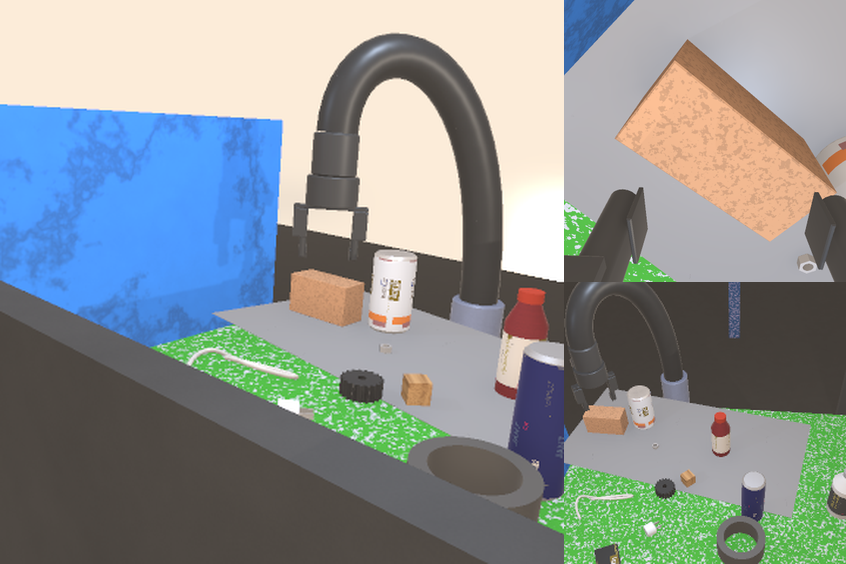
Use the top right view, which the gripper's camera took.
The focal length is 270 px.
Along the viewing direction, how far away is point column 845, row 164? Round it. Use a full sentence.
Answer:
The camera is separated from point column 845, row 164 by 18 centimeters.
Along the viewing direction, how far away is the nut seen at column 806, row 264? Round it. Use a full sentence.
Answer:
The camera is separated from the nut seen at column 806, row 264 by 27 centimeters.
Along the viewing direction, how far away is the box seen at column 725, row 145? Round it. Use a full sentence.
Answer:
The camera is separated from the box seen at column 725, row 145 by 14 centimeters.
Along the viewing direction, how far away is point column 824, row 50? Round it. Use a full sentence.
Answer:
The camera is separated from point column 824, row 50 by 18 centimeters.
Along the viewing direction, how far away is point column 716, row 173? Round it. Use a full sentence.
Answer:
The camera is separated from point column 716, row 173 by 15 centimeters.
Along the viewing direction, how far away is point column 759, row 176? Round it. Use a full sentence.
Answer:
The camera is separated from point column 759, row 176 by 15 centimeters.
